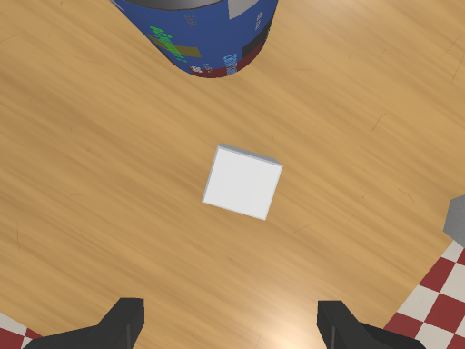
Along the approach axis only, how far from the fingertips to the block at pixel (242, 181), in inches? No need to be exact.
roughly 2 in

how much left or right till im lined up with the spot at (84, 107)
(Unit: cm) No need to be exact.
left 10 cm

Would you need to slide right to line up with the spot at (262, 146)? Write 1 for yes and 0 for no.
1

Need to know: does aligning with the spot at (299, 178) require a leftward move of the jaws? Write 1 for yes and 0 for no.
0

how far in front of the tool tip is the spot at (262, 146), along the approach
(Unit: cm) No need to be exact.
roughly 9 cm

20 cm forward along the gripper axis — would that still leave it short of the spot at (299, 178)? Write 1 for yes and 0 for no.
0

